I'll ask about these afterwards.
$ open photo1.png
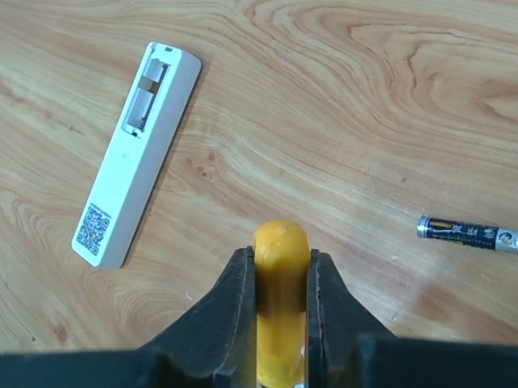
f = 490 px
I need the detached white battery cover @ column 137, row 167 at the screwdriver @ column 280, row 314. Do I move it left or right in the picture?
right
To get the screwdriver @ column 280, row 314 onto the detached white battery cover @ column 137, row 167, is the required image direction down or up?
up
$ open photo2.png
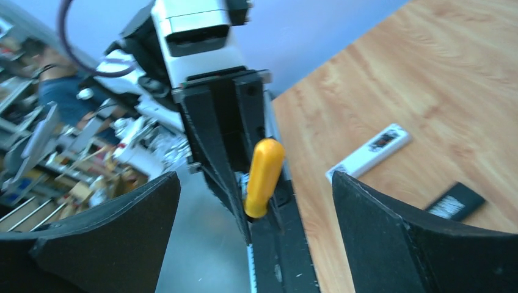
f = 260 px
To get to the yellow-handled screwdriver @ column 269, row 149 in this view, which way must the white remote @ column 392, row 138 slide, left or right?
left
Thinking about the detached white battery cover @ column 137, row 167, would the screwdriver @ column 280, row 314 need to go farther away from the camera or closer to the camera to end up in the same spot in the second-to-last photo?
farther
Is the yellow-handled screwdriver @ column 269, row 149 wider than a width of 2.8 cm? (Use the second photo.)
no
